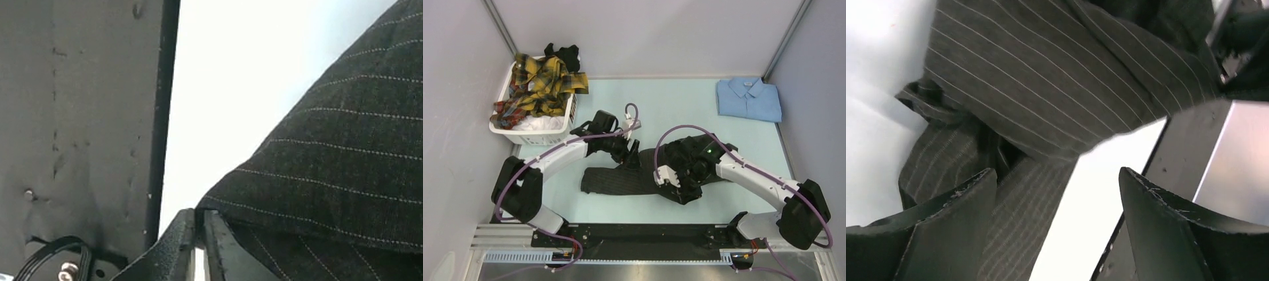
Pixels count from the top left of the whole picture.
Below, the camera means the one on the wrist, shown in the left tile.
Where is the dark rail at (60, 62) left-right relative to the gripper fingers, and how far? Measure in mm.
76mm left

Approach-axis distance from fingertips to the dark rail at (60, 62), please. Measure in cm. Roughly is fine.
12cm

